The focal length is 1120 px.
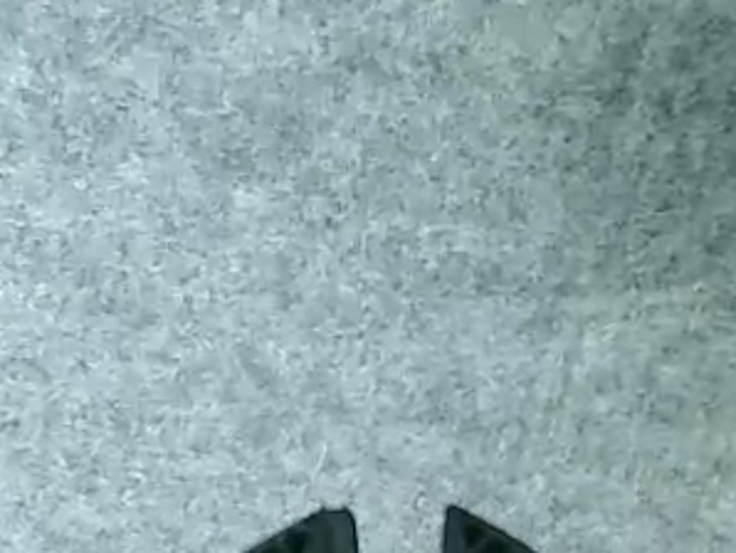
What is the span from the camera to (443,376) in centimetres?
19.4

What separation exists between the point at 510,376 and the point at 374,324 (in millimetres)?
25

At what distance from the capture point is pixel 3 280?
0.191 meters

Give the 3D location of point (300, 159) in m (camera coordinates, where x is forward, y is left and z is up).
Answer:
(0.182, 0.011, 0.019)

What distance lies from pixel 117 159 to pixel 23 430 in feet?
0.173

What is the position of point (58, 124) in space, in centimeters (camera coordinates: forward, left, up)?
(18.2, 4.9, 2.4)

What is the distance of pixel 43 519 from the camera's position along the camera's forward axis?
8.02 inches

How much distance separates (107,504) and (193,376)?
30 millimetres

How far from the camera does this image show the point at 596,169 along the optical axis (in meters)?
0.182

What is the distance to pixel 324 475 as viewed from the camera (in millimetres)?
201

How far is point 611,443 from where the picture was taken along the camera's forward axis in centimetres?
19.7

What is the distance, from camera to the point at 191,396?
0.196 meters

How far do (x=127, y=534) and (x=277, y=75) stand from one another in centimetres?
8.8

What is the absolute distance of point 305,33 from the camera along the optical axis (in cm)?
17.6

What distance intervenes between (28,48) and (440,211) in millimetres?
69

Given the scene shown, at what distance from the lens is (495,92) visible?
17.9 cm

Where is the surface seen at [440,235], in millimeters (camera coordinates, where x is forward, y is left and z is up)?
(185, -12, 7)

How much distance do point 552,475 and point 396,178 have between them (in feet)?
0.202
